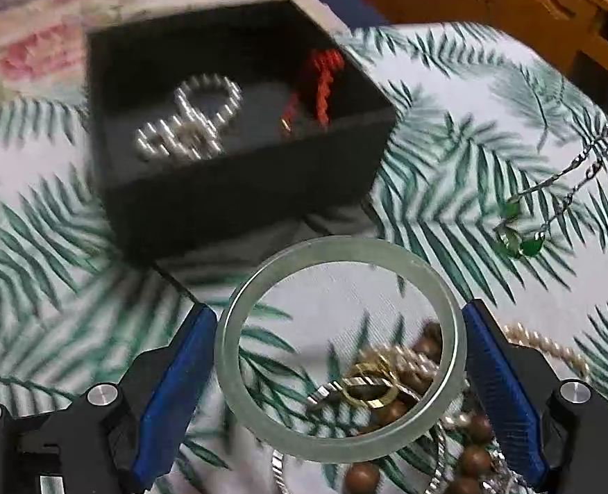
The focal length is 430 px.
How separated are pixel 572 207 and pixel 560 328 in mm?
95

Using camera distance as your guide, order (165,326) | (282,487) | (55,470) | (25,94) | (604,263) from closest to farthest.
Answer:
(55,470) < (282,487) < (165,326) < (604,263) < (25,94)

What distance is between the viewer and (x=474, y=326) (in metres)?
0.106

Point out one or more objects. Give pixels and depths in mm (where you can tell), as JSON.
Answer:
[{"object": "jade bangle", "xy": [340, 351]}, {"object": "chain necklace", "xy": [532, 247]}, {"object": "black box", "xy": [228, 171], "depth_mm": 159}]

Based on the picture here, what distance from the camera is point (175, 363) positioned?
9.4 cm

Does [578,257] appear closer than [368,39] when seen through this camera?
Yes

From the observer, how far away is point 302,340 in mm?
175

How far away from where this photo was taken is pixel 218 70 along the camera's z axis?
0.253 metres

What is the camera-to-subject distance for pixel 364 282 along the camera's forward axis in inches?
7.62

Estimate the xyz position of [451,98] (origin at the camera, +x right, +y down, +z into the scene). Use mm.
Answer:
(108, -109, 288)

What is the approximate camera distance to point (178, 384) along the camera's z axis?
3.55 inches

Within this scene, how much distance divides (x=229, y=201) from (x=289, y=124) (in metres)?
0.092

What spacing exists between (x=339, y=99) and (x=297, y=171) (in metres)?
0.061

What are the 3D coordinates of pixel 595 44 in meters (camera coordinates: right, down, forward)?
(0.816, -0.551, 0.895)

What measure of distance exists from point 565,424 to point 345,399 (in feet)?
0.337

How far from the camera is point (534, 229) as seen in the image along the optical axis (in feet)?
0.727

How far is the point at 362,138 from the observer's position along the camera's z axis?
0.585ft

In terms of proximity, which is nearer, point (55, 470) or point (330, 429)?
point (55, 470)
